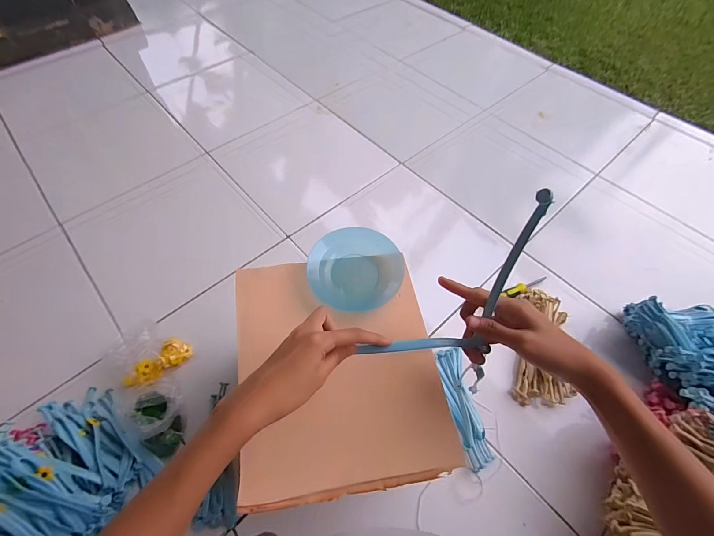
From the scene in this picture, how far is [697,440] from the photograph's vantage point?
0.44 meters

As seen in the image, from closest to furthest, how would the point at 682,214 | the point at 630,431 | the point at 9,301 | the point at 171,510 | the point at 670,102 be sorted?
1. the point at 171,510
2. the point at 630,431
3. the point at 9,301
4. the point at 682,214
5. the point at 670,102

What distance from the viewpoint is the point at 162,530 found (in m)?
0.21

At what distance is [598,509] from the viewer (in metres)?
0.52

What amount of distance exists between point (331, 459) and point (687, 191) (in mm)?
1272

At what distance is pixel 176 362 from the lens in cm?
60.9

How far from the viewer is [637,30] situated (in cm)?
174.4

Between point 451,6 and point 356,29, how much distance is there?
0.93 metres

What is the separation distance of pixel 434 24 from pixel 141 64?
1.18 meters

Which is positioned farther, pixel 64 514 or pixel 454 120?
pixel 454 120

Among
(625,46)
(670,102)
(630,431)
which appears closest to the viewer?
(630,431)

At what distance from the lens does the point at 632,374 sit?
646mm

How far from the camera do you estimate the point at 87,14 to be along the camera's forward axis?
113.4 centimetres

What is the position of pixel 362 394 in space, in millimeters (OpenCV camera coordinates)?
(6, 159, 406)

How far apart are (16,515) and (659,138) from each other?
1708 millimetres

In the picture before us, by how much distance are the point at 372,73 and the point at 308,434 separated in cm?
115.4

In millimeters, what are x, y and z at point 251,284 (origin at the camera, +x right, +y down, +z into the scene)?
(-143, 23, 441)

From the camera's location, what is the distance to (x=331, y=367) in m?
0.31

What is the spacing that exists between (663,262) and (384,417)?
0.89 meters

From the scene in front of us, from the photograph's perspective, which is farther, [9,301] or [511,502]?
[9,301]

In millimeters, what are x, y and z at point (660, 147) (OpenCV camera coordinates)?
(971, -386, 1037)

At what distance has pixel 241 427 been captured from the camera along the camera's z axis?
0.805 ft

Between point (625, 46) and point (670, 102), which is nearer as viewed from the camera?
point (670, 102)
